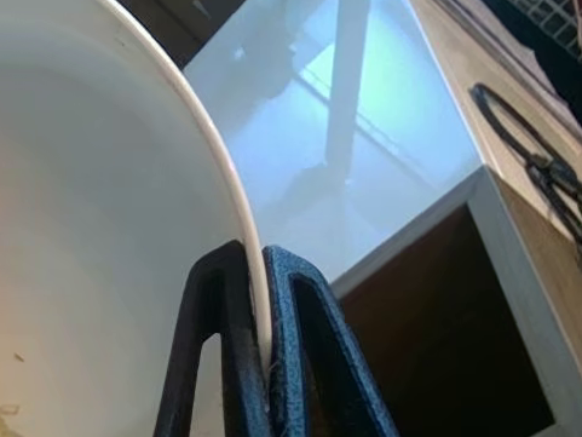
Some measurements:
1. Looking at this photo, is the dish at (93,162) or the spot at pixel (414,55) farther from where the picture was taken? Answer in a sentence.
Measured from the camera, the farther of the dish at (93,162) and the spot at pixel (414,55) is the spot at pixel (414,55).
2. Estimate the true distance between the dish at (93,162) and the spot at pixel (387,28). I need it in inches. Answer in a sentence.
The dish at (93,162) and the spot at pixel (387,28) sit about 20.8 inches from each other.
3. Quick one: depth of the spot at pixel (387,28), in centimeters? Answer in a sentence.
The spot at pixel (387,28) sits 64.0 centimeters from the camera.
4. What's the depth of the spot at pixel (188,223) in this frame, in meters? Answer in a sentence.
The spot at pixel (188,223) appears at a camera distance of 0.138 meters.
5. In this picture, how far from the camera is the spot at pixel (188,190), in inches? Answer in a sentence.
From the viewpoint of this photo, the spot at pixel (188,190) is 5.3 inches away.
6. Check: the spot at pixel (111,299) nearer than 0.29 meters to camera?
yes
